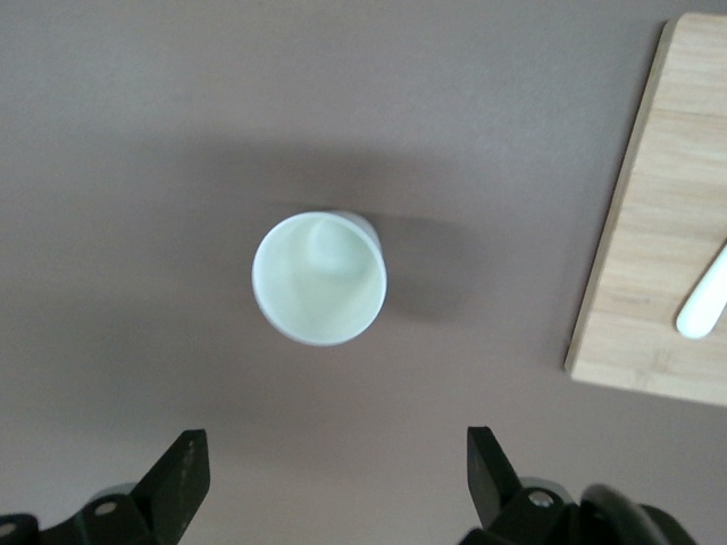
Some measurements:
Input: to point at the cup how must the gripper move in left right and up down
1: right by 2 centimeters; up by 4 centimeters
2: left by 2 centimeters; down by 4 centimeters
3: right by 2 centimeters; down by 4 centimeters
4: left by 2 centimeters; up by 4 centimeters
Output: 4
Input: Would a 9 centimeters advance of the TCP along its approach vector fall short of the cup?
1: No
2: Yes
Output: 2
